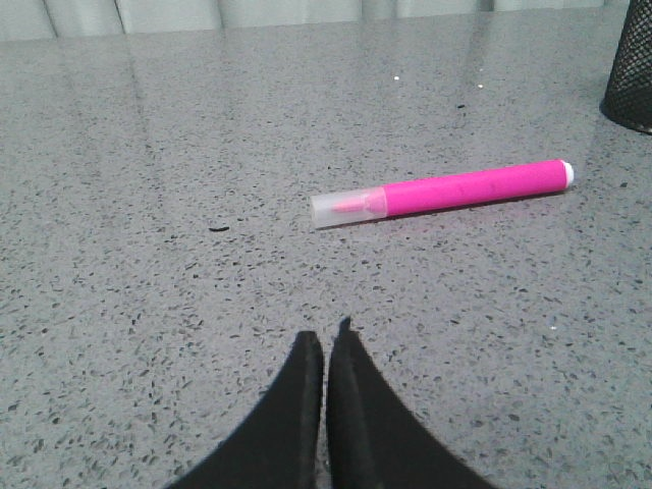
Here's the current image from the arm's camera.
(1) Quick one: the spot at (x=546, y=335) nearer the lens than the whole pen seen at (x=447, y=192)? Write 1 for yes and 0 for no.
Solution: 1
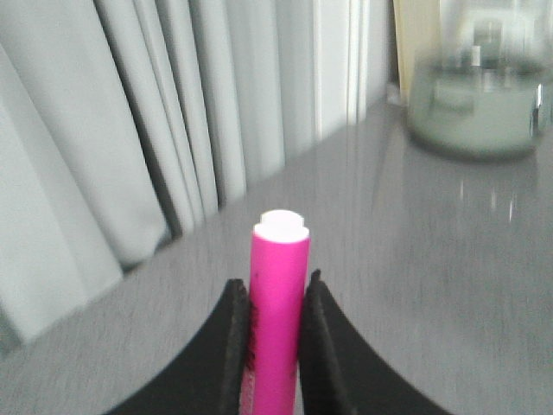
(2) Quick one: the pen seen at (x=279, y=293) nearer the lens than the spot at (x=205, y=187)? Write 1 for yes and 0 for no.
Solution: 1
